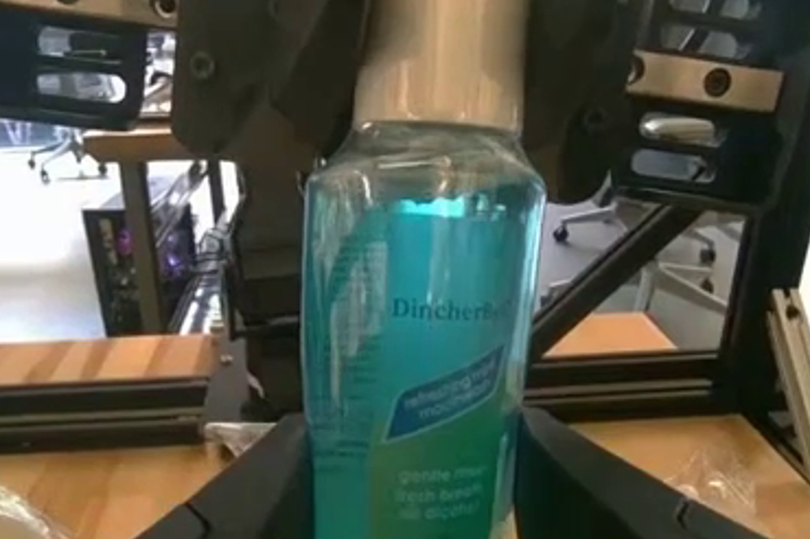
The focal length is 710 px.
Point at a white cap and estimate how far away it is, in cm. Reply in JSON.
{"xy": [447, 27], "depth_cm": 9.4}
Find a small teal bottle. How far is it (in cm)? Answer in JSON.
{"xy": [423, 200], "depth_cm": 8.9}
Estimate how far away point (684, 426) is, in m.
0.54
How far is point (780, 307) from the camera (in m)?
0.51
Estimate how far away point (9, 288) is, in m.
3.01
